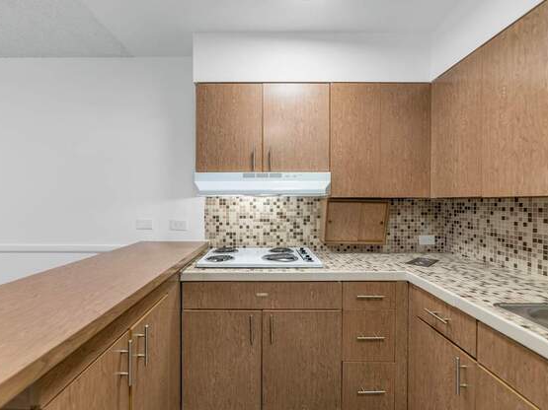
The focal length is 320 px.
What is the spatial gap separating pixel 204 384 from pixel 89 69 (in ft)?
8.01

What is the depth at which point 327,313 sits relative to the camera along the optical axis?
70.7 inches

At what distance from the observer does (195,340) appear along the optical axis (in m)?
1.76

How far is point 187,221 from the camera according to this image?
98.3 inches

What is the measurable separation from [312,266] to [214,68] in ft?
4.63

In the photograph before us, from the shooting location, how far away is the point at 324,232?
235 cm

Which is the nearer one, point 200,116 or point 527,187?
point 527,187

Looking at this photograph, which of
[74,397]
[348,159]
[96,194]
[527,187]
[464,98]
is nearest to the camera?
[74,397]

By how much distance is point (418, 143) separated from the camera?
213 cm

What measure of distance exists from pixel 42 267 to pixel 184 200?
49.4 inches

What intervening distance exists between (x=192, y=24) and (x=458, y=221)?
223 cm

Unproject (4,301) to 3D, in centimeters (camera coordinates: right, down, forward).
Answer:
(-90, 32, 103)

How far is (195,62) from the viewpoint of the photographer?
6.80 ft

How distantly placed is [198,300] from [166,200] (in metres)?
1.03

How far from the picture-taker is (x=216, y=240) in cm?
245

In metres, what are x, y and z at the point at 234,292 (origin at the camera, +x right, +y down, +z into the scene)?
(-0.22, 0.49, 1.78)

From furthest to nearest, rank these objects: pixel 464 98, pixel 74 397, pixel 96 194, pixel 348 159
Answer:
pixel 96 194, pixel 348 159, pixel 464 98, pixel 74 397

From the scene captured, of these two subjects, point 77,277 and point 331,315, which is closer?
point 77,277

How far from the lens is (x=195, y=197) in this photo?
250 centimetres

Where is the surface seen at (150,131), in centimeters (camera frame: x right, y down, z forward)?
(-98, -58, 249)

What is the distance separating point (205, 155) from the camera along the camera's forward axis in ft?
6.79

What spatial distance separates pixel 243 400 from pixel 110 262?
106cm

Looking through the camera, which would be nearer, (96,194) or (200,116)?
(200,116)
